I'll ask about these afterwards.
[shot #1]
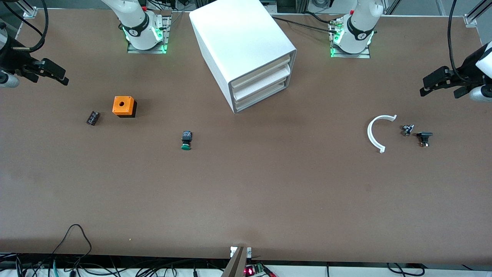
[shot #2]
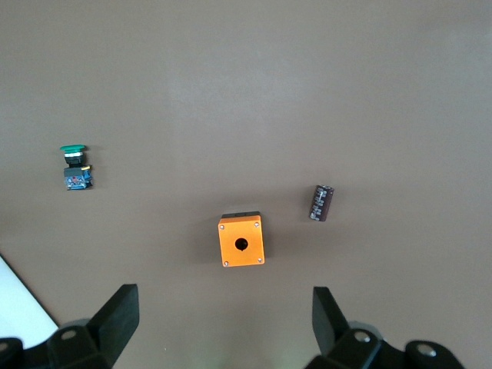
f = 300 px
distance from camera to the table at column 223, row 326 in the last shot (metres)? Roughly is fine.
0.60
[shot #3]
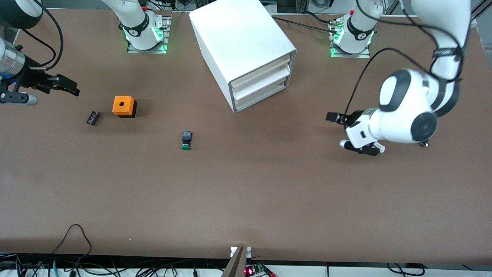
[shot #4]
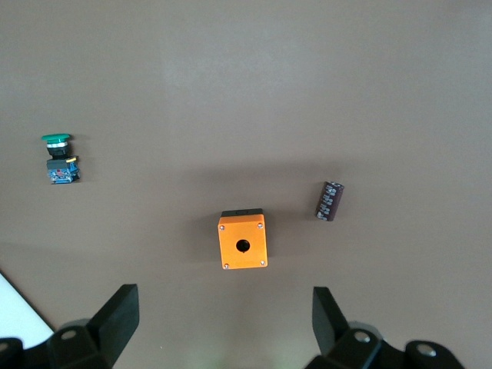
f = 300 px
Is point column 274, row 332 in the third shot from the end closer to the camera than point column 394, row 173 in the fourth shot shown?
Nope.
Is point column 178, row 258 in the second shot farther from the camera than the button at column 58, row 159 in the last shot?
Yep.
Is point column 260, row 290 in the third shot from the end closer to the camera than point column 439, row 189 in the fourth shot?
Nope.
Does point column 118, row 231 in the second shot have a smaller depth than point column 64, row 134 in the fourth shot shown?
Nope.
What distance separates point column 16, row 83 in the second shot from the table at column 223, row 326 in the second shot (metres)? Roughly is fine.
0.60
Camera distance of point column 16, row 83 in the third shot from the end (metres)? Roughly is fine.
0.52
